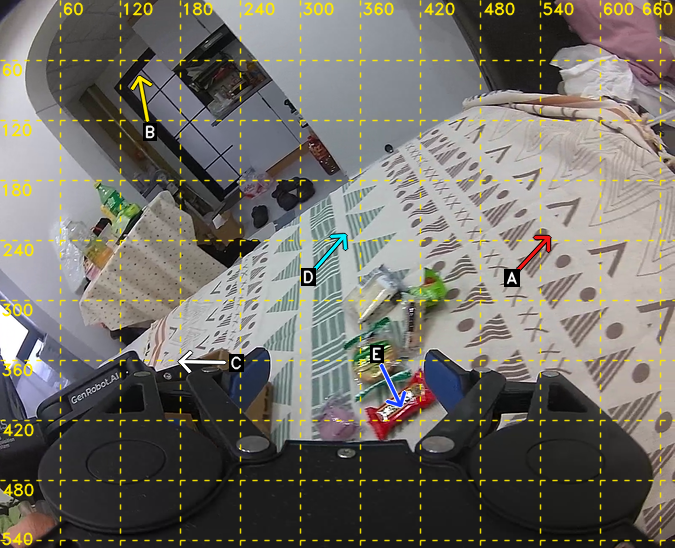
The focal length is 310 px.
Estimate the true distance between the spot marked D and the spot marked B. 10.9 ft
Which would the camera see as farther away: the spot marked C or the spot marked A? the spot marked C
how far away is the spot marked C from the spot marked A 2.3 ft
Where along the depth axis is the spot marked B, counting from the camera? 7.2 ft
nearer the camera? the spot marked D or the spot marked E the spot marked E
